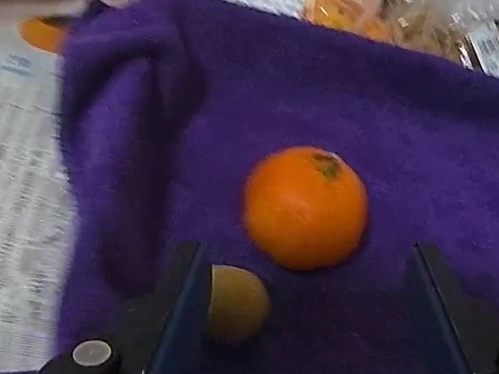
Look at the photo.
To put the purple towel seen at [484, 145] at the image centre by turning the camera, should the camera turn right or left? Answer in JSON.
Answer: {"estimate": "right"}
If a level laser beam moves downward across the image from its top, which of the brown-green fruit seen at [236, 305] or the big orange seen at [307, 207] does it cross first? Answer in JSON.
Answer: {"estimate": "the big orange"}
